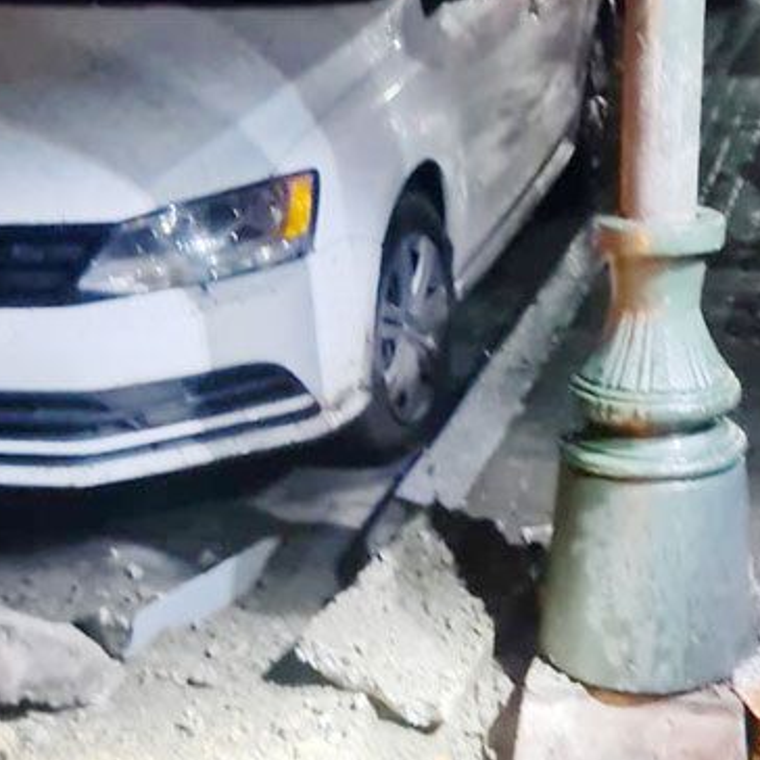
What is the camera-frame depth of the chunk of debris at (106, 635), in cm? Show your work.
Opposite edges: (73, 620), (131, 620)
Real span across the view ≈ 14.1 cm
Span in pixels = 131 - 73 = 58 px
Focal length ≈ 1600 px
Distance from the camera = focal length * real span / span in pixels = 1600 * 14.1 / 58 = 389.0 cm
